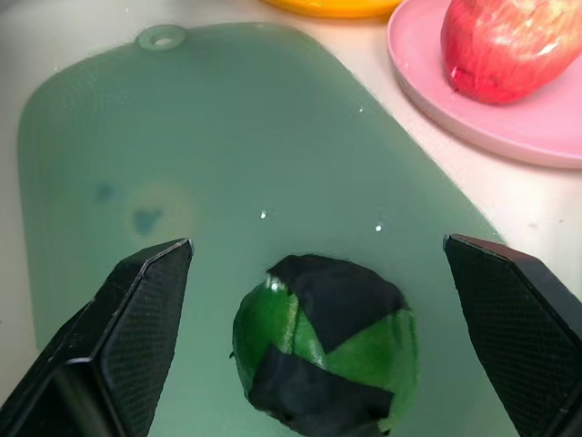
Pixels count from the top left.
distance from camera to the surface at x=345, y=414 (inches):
4.0
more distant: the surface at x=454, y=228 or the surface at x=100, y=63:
surface at x=100, y=63
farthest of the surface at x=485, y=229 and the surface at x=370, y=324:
surface at x=485, y=229
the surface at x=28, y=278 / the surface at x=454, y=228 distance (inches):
8.4
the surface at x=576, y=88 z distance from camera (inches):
9.0
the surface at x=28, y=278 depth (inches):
6.8
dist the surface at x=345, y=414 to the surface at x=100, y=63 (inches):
10.7
